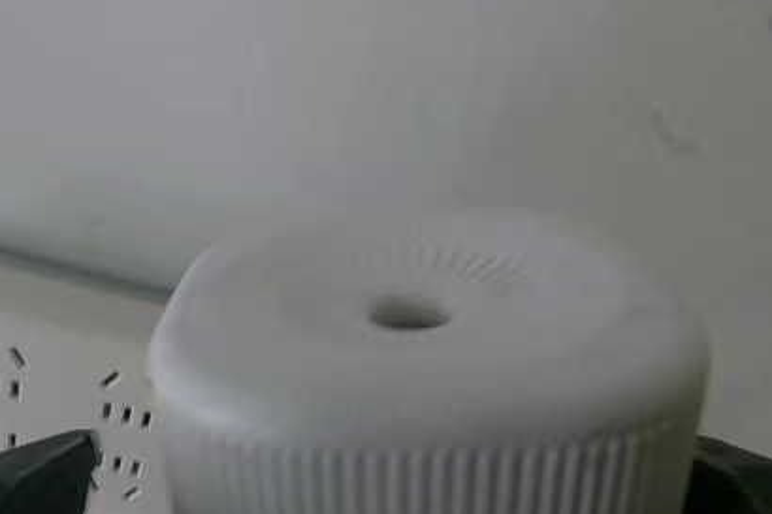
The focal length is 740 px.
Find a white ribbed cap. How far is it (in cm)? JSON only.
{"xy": [430, 424], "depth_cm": 6.4}
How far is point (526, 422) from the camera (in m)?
0.064
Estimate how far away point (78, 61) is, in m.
0.181
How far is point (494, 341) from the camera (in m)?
0.072
